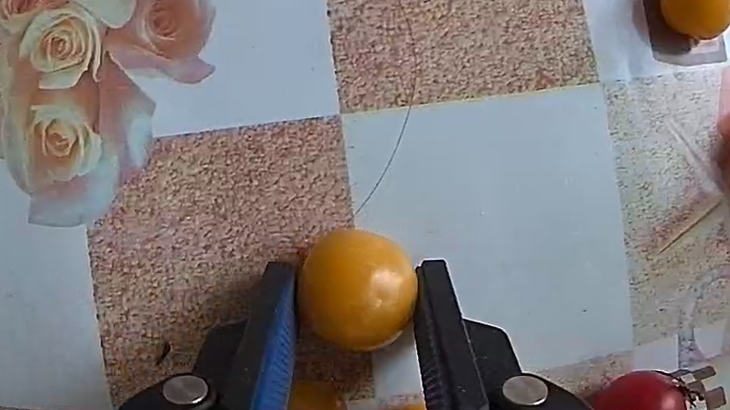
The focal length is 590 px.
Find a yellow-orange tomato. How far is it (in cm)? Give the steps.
Pixel: (353, 278)
Endpoints: (334, 345), (378, 235)
Span in the image = √((378 - 334)² + (345 - 235)²) = 118 px
Actual span ≈ 2.4 cm
Depth = focal length × actual span / span in the image = 590 × 2.4 / 118 = 12.0 cm
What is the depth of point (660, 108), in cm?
13.6
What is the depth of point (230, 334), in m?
0.097
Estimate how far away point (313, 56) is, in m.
0.137
